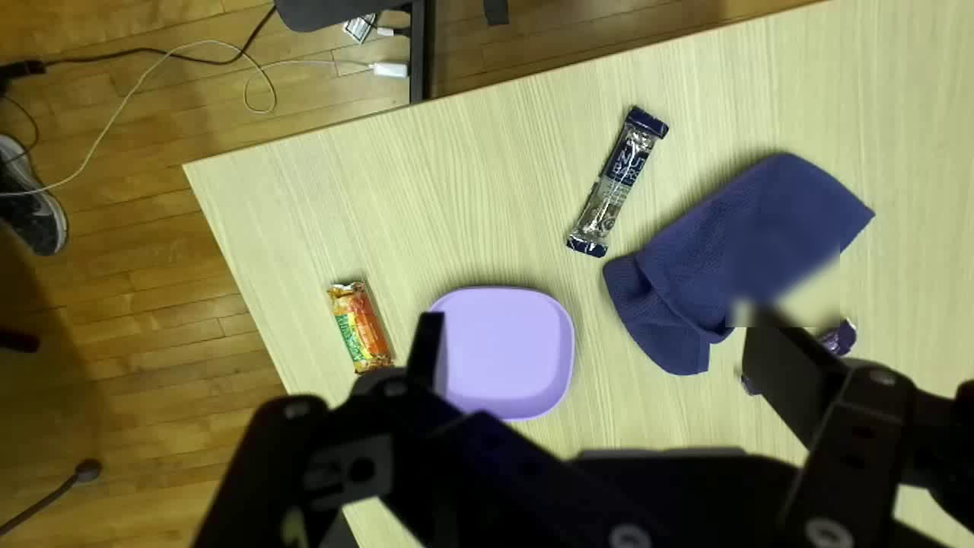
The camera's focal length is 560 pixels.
- What's the physical length of the crumpled dark blue towel at [700, 259]?
- 10.8 inches
- What's the as-the-crow-flies distance from the crumpled dark blue towel at [700, 259] to the orange-green snack packet at [359, 329]?
- 15.5 inches
- what's the real distance the purple plate at [503, 349] to the purple wrapper at [840, 338]
- 15.9 inches
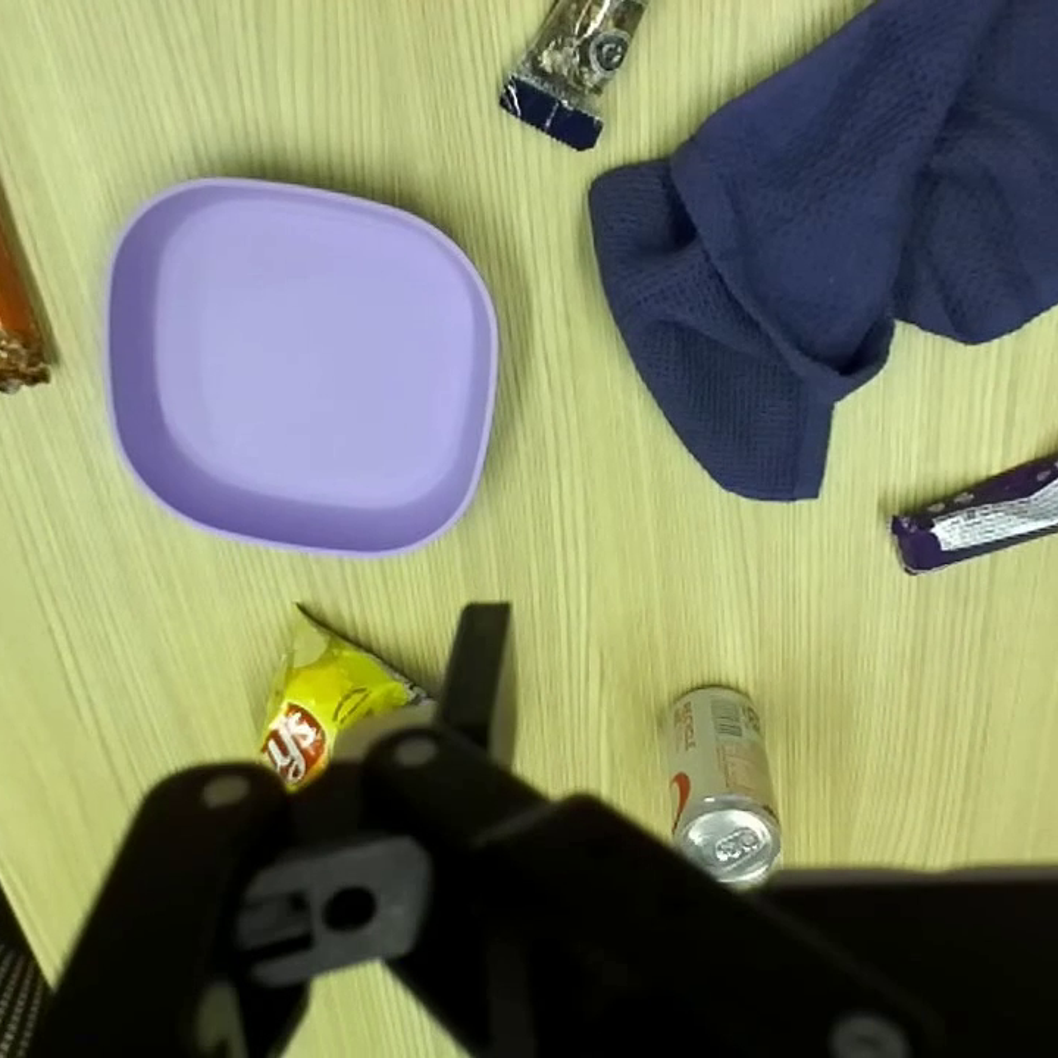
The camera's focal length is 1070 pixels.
- What's the as-the-crow-flies distance from the dark blue-ended bar at [576, 68] to the crumpled dark blue cloth at [829, 219]?
- 5.0 inches
- what's the real distance the lilac square dish at [306, 535] to the yellow chip bag at [319, 704]
- 3.7 inches
